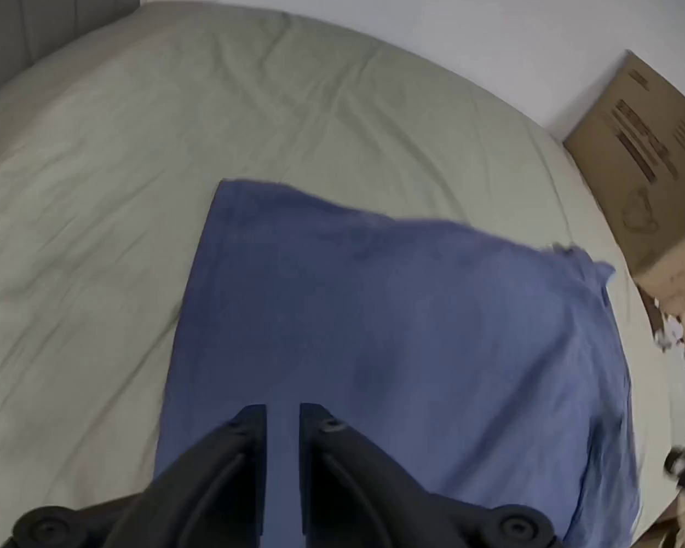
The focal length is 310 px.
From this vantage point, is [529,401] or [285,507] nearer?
[285,507]

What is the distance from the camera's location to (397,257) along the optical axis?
11.12 inches

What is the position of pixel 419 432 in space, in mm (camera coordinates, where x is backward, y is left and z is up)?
(-208, -61, -115)

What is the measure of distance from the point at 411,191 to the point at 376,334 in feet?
0.628

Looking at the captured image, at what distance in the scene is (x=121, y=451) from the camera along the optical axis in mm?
135

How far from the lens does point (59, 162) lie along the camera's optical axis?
0.696 feet

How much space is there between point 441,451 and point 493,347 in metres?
0.114

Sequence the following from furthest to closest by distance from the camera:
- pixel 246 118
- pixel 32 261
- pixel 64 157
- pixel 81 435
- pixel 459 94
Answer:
pixel 459 94
pixel 246 118
pixel 64 157
pixel 32 261
pixel 81 435

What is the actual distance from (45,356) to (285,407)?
0.564 ft

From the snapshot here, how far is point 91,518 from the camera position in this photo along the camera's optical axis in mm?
38

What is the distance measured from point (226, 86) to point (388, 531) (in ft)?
1.539

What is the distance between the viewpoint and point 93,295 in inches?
6.81

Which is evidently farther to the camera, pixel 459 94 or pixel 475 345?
pixel 459 94

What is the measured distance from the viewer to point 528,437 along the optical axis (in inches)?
9.53

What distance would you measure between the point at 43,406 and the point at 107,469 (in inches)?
2.42

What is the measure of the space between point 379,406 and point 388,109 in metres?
0.441

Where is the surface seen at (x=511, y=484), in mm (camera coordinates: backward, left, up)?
(-216, -162, -183)

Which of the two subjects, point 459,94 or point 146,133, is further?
point 459,94

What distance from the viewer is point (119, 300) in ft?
0.589

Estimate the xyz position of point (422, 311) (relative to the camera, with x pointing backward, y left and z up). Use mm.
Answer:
(-261, -69, -31)

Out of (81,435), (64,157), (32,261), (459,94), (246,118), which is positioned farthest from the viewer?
(459,94)

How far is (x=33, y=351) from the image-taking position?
0.135m

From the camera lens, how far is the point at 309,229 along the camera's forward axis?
0.886 ft
